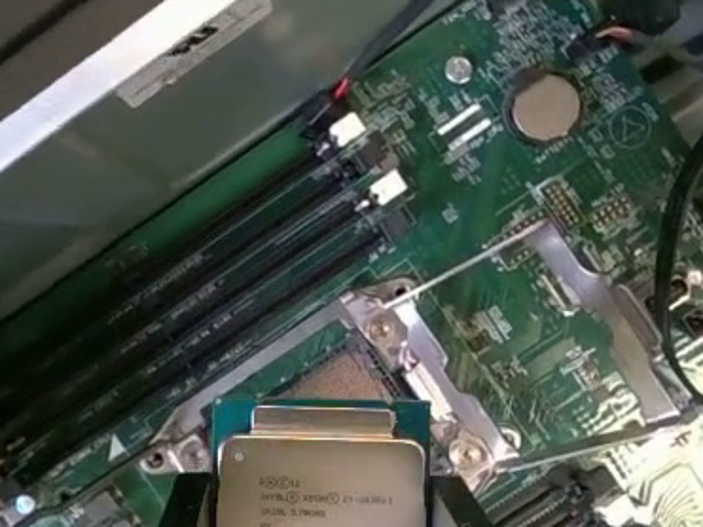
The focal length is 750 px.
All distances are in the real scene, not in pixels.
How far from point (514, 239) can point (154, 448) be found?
5.10 inches

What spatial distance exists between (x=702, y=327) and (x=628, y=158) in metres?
0.055

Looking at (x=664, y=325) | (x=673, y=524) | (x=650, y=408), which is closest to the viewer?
(x=650, y=408)

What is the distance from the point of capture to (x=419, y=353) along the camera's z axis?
0.225 meters

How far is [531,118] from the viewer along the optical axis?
0.232 metres

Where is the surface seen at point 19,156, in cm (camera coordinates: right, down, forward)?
(-3.7, -1.2, 8.1)

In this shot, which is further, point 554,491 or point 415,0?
point 554,491

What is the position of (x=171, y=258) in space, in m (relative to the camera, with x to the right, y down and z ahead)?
(-0.056, -0.001, 0.228)

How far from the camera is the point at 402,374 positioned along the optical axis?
22.9 cm

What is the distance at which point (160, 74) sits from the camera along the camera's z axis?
125 millimetres

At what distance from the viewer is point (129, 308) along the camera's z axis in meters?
0.229

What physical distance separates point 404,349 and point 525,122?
0.077 meters

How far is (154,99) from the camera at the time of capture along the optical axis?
135 mm

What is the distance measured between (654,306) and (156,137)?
149mm

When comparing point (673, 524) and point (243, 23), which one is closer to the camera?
point (243, 23)

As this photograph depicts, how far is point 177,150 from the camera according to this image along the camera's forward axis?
18.4cm

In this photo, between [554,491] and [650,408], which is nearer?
[650,408]

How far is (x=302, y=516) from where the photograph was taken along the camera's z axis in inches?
5.35

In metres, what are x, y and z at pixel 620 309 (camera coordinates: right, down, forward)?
(0.063, 0.011, 0.185)

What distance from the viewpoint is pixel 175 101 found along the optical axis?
0.478 ft

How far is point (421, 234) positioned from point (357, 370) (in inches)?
1.83

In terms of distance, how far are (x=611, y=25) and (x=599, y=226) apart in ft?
0.193

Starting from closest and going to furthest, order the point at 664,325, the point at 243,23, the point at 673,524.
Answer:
the point at 243,23
the point at 664,325
the point at 673,524
